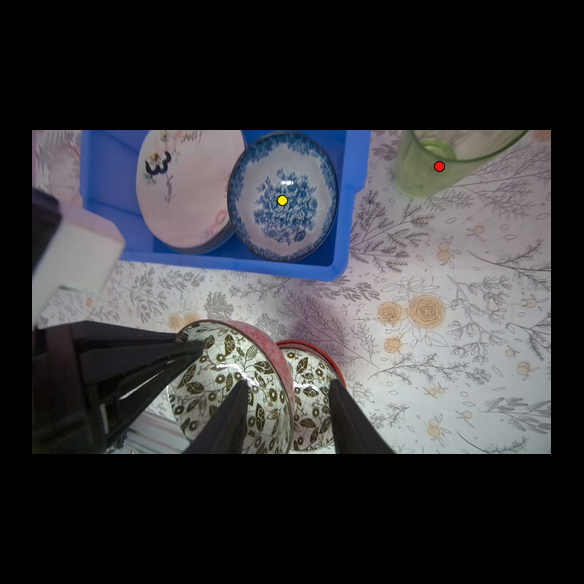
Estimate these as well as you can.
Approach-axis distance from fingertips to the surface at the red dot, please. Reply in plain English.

4.4 inches ahead.

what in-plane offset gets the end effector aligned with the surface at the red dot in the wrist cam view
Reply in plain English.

Approximately 4.9 inches right and 4.1 inches up.

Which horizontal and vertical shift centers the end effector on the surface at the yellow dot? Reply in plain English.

0.2 inches left and 3.0 inches up, then it's aligned.

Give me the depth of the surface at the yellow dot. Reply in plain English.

About 9.1 inches from the camera.

